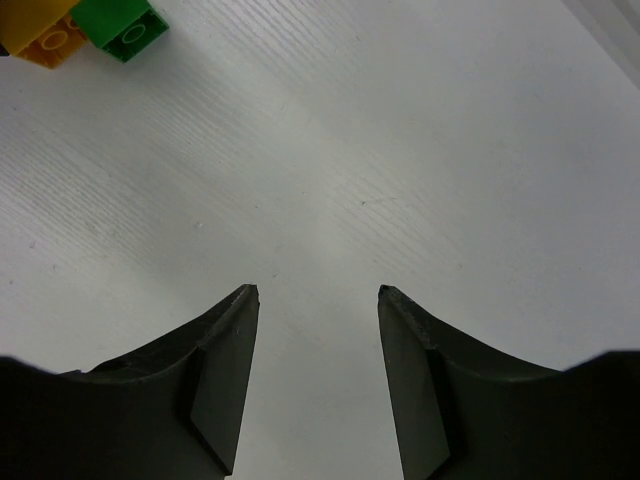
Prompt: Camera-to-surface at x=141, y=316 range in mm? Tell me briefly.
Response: Estimated at 235 millimeters.

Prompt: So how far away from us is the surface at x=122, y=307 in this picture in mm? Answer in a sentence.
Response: It's roughly 233 millimeters from the lens.

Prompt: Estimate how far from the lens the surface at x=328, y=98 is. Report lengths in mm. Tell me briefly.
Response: 217 millimeters from the camera.

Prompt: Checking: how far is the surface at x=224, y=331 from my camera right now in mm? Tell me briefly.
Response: Around 102 millimeters.

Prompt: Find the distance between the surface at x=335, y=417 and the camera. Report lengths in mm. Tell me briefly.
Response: Approximately 262 millimeters.

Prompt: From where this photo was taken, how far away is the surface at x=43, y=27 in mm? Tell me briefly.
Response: 172 millimeters, roughly.

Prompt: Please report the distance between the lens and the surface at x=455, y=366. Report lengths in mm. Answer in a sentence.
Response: That's 71 millimeters.

